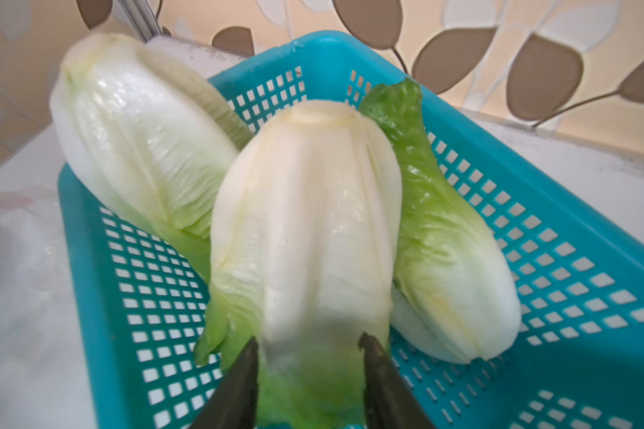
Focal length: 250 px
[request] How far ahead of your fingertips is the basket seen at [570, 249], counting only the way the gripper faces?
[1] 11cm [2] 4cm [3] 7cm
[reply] 3
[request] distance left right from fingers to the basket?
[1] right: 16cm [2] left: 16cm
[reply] 1
